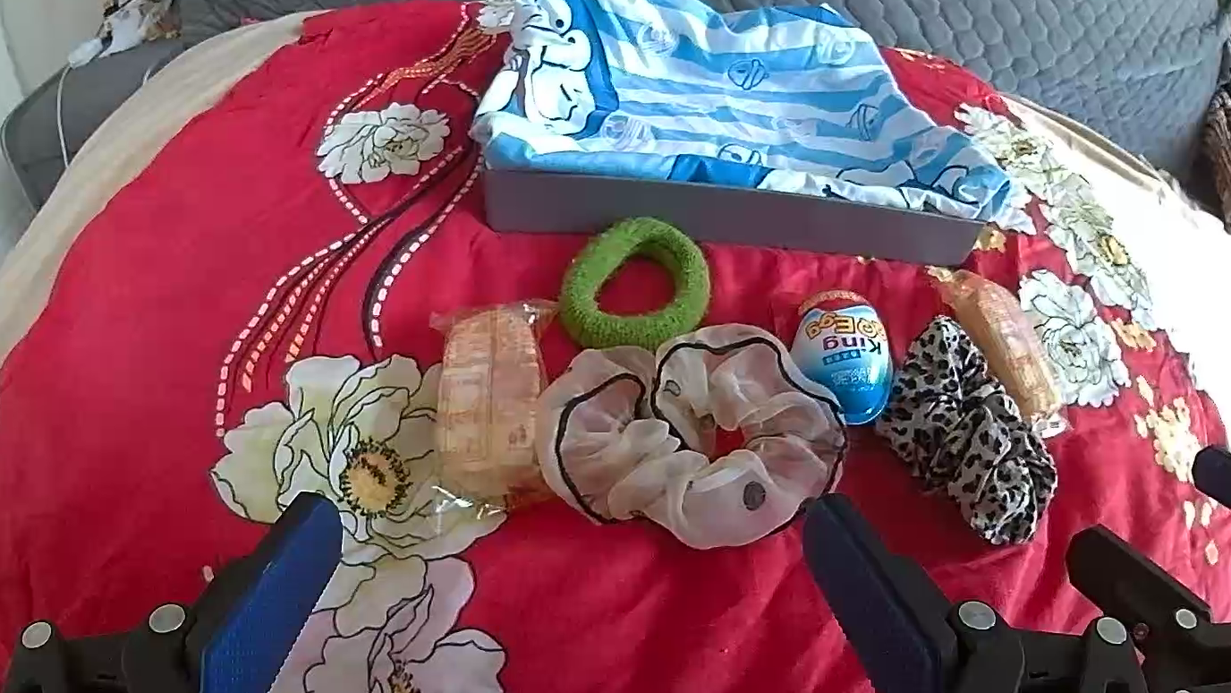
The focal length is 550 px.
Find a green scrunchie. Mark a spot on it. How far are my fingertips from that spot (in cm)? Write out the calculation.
Where the fingertips would meet: at (575, 481), depth ≈ 13.1 cm
Green scrunchie: at (680, 270), depth ≈ 26.4 cm
Forward = object depth - fingertip depth = 26.4 - 13.1 = 13.3 cm
Right of the fingertips ≈ 5.0 cm
Down from the fingertips ≈ -6.7 cm
Straight-line distance = √(forward² + right² + down²) = √(13.3² + 5.0² + (-6.7)²) = 15.7 cm
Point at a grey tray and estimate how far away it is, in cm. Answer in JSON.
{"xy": [720, 217], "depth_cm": 28.2}
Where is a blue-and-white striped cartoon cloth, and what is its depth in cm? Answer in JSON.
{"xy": [720, 100], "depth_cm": 39.8}
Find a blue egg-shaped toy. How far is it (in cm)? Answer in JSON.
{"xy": [845, 360], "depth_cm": 20.3}
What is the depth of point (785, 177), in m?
0.270
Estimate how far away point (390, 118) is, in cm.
34.8
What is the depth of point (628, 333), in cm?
23.7
